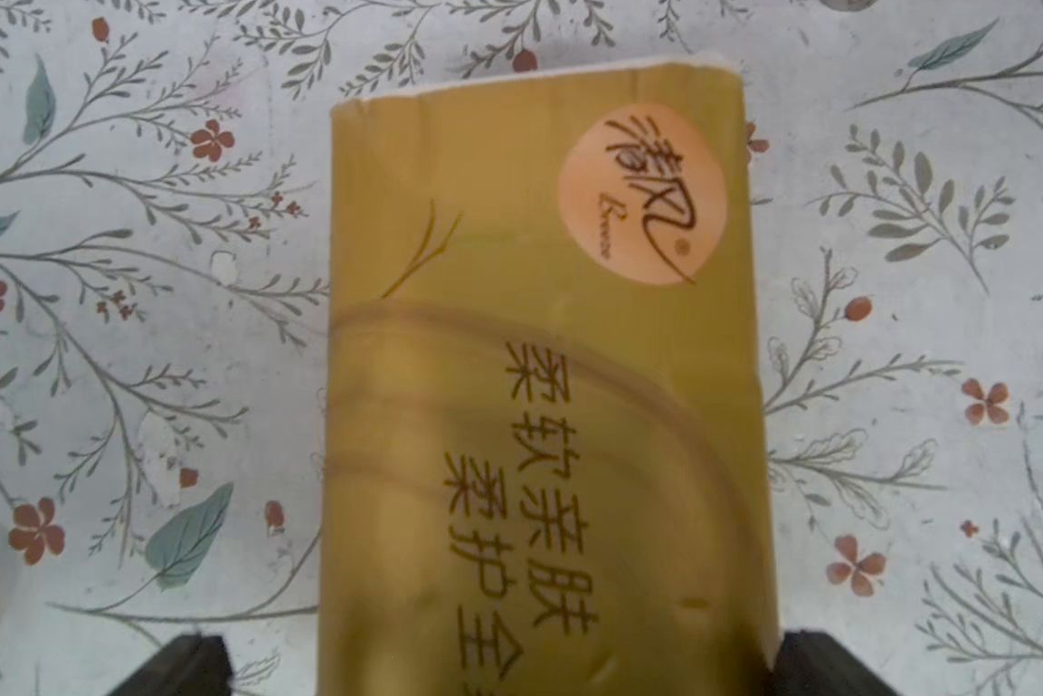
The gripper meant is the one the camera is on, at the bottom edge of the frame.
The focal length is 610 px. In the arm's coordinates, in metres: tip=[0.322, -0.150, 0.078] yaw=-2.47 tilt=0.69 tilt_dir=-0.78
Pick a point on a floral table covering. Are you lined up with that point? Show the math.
Floral table covering: at (42, 8)
Spot straight below the gripper: (517, 666)
Gap right in the picture ≈ -0.178 m
Gap up in the picture ≈ 0.181 m
Picture right, in the arm's axes = (cos(yaw), sin(yaw)) = (cos(-2.47), sin(-2.47)) = (-0.783, -0.622)
Picture up, in the arm's axes = (-sin(yaw), cos(yaw)) = (0.622, -0.783)
Move = gap right × picture right + gap up × picture up = -0.178 × (-0.783, -0.622) + 0.181 × (0.622, -0.783) = (0.252, -0.031) m
Target = tip + move = (0.322, -0.150) + (0.252, -0.031) = (0.574, -0.181) m
Distance to move = √(0.252² + (-0.031)²) = 0.254 m
Lined up (within 0.02 m)? 0.254 ≥ 0.02, so no
